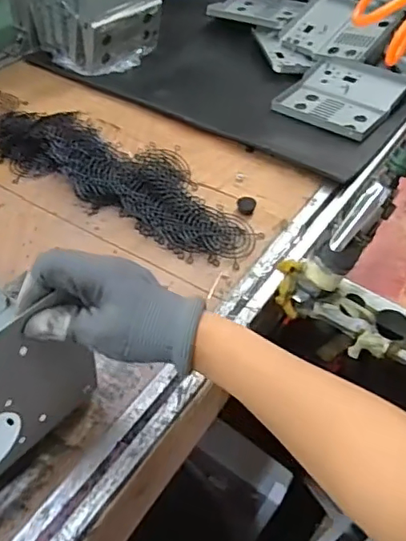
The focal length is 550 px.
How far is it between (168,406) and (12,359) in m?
0.173

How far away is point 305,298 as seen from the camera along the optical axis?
0.596m

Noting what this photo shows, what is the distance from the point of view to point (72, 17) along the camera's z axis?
0.852 meters

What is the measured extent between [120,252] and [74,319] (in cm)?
28.1

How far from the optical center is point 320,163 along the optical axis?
75.2 cm

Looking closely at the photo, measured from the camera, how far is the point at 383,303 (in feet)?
1.915

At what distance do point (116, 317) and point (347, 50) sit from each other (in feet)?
2.510

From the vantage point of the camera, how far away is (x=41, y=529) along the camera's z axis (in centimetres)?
44.1

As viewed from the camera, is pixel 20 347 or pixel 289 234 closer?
pixel 20 347

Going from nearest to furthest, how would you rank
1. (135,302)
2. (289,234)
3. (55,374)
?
(135,302) → (55,374) → (289,234)

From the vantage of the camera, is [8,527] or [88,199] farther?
[88,199]

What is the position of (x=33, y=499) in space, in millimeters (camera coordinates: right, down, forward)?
(-135, 181, 460)

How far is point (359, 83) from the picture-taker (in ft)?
2.808

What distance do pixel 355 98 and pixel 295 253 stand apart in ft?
1.125

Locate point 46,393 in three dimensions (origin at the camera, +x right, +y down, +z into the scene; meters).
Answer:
(-0.123, 0.095, 0.445)

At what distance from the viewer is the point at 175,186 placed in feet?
2.281

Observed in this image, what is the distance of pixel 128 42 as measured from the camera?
914 mm

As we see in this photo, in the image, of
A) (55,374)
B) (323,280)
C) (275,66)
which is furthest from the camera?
(275,66)

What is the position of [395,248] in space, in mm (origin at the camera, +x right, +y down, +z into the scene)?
(229, -27, 655)

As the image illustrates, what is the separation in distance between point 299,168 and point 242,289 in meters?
0.232

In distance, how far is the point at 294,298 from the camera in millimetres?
594

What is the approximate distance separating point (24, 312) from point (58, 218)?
33.6 cm

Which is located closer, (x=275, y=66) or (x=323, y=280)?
(x=323, y=280)
